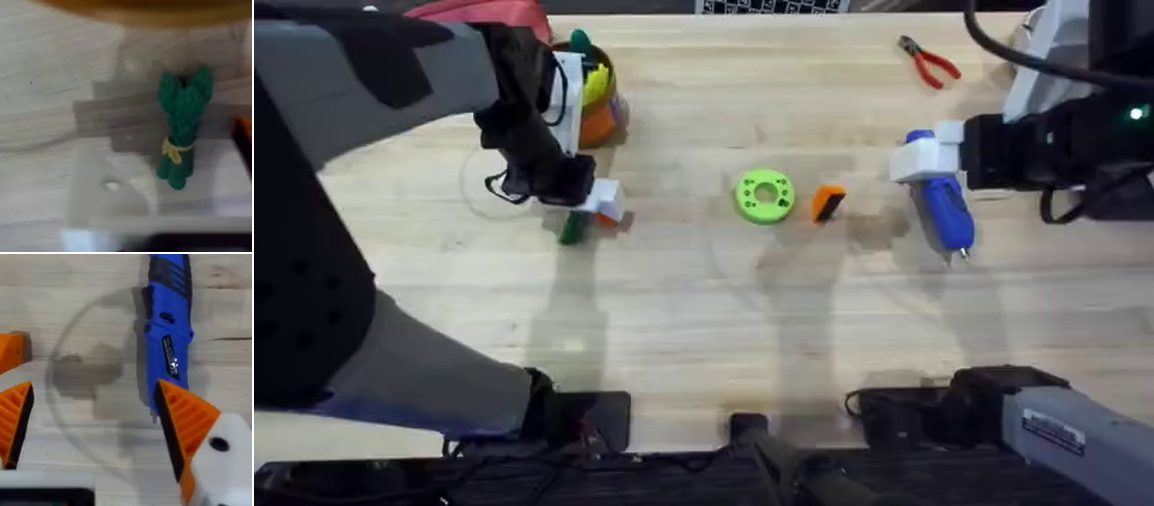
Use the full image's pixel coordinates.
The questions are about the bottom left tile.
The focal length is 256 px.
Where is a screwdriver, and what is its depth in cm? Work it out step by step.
Location: (168, 331)
Edges: (144, 333), (192, 332)
Size in pixels = √((192 - 144)² + (333 - 332)²) = 48 px
Real size ≈ 5.3 cm
Depth = focal length · real size / size in pixels = 256 · 5.3 / 48 = 28.3 cm
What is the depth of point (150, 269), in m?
0.28
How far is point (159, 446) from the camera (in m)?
0.35
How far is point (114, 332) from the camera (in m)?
0.32
